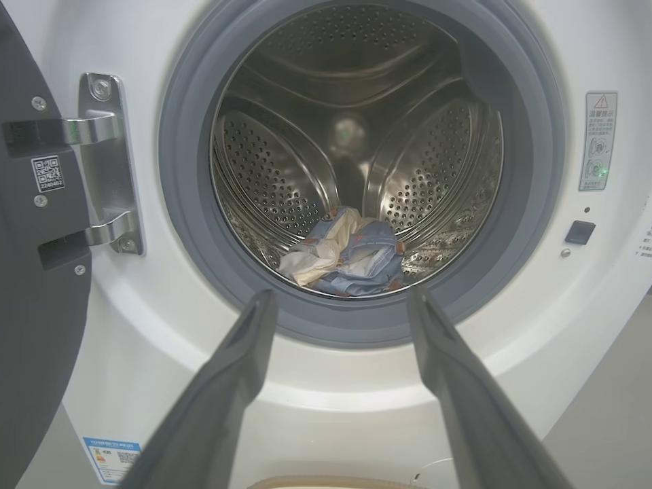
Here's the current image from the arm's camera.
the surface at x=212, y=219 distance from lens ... 314 mm
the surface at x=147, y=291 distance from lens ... 322 mm
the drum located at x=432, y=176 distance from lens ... 600 mm
